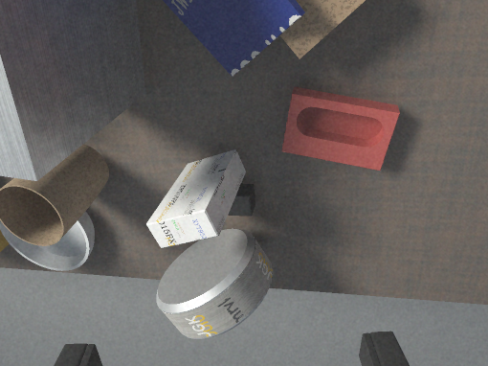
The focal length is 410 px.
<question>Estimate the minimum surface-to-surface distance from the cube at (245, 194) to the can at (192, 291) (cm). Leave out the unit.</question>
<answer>1.3</answer>
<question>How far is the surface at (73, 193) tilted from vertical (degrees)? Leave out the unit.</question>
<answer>1</answer>
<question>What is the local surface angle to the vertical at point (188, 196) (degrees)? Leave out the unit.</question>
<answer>0</answer>
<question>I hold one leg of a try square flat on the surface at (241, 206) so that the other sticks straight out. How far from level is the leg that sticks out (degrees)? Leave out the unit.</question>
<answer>90</answer>
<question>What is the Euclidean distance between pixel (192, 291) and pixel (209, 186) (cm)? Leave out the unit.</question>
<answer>7.4</answer>
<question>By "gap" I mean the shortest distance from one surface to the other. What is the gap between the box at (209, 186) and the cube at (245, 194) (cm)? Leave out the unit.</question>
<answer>0.6</answer>
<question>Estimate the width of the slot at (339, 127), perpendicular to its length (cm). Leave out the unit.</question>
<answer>2.0</answer>
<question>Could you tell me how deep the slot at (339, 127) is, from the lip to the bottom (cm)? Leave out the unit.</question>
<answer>1.3</answer>
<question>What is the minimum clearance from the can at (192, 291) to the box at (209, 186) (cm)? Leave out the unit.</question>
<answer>3.7</answer>
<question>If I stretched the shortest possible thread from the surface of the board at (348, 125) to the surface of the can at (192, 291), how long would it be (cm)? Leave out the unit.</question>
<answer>6.8</answer>
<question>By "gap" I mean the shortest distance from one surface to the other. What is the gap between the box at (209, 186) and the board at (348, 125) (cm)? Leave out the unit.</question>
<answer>3.4</answer>
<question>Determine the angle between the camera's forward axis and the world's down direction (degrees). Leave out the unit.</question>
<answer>32</answer>
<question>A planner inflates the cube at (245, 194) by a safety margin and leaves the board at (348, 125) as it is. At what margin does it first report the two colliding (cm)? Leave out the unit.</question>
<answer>4.0</answer>
